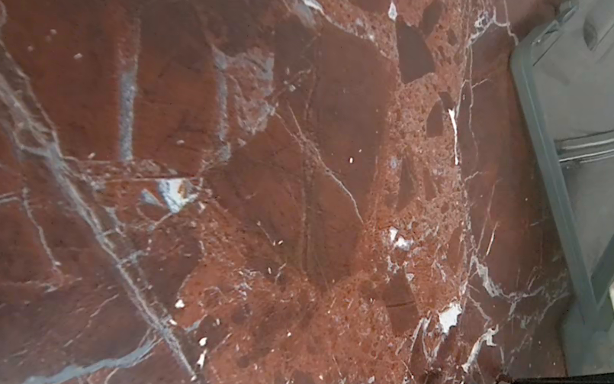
the surface at [26, 378] ↔ the surface at [135, 141] distance: 2.6 inches
distance from the surface at [119, 158] to the surface at [236, 106]: 1.6 inches
Euclidean the surface at [377, 241]–the surface at [299, 138]: 2.4 inches
